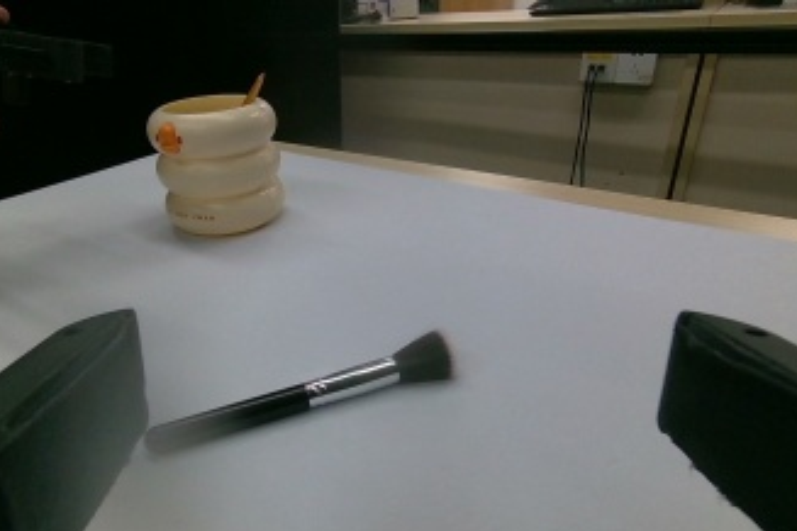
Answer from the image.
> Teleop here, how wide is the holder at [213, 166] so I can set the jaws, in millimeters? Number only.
95
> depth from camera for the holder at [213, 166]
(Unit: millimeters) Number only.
404
